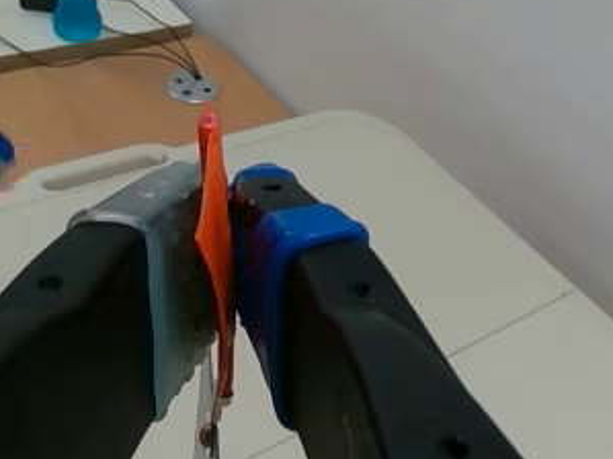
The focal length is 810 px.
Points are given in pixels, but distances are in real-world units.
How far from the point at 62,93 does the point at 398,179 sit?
0.544 m

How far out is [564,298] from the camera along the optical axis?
627mm

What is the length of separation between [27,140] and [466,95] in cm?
52.1

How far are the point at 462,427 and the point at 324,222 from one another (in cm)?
4.1

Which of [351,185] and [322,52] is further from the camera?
[322,52]

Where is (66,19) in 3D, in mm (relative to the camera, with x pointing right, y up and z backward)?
(-337, 296, -1109)

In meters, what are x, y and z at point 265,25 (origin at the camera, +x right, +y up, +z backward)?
(-0.056, 0.281, -1.087)

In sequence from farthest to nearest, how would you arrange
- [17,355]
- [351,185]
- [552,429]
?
[351,185] > [552,429] > [17,355]

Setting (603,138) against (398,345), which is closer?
(398,345)

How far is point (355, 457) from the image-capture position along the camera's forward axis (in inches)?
3.04

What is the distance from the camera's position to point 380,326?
8.3 cm

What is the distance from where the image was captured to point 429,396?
0.073m

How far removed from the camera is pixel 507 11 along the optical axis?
76.0 centimetres

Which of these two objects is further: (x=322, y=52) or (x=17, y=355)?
(x=322, y=52)

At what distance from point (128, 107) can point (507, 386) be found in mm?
668

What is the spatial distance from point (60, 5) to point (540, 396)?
86.2cm

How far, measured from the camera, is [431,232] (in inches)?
25.66

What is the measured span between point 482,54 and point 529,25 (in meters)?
0.066

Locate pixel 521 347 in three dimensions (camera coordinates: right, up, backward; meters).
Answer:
(0.154, -0.084, -0.581)

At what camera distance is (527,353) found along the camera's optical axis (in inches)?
22.77

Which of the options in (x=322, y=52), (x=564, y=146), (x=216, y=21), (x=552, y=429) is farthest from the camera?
(x=216, y=21)

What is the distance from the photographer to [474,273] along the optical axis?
0.627 meters

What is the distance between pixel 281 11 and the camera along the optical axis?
104.6cm
